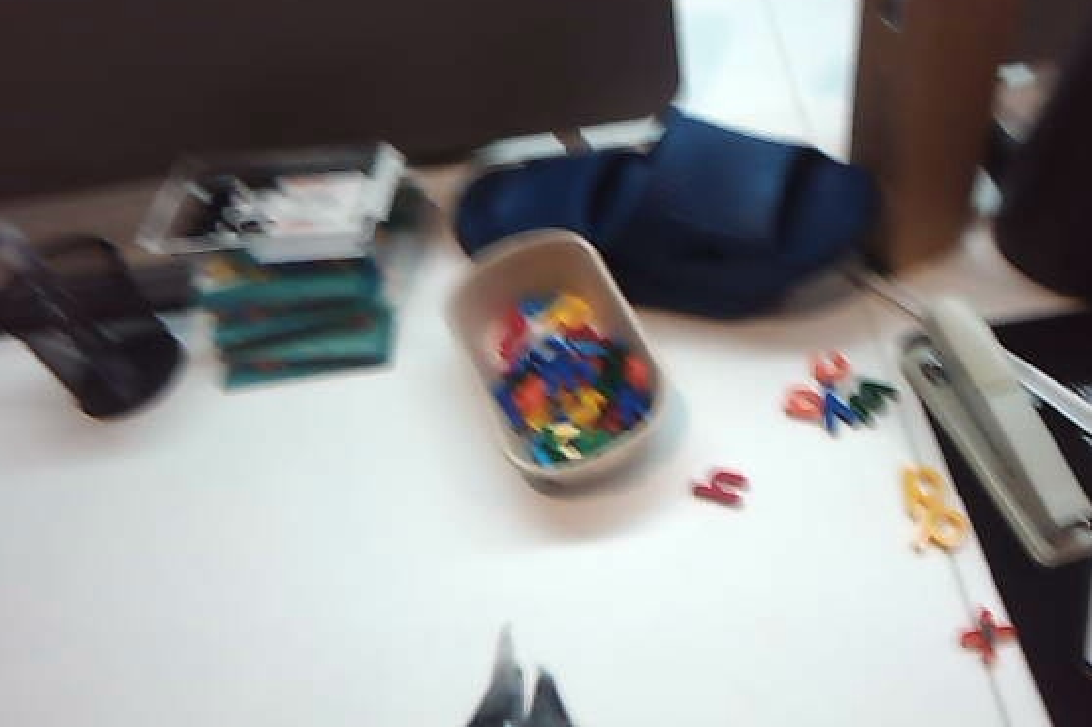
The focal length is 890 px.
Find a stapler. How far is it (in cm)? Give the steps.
Position in the image: (958, 369)
Edges: (922, 315), (1089, 555)
Span in the image = √((1089 - 922)² + (555 - 315)²) = 292 px
Physical span ≈ 16.0 cm
Distance = focal length · physical span / span in the image = 890 · 16.0 / 292 = 48.8 cm
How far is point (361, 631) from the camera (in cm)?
52.5
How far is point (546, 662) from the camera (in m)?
0.497
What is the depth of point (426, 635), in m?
0.518
